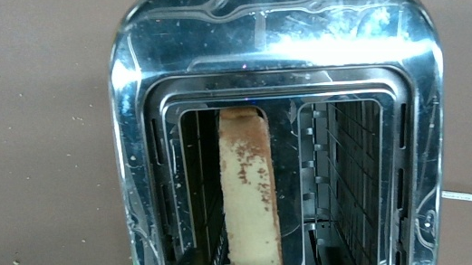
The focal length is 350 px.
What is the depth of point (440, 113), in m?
0.158
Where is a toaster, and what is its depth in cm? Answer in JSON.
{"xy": [330, 49], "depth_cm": 14.4}
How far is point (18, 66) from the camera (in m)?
0.311
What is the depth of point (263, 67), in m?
0.145
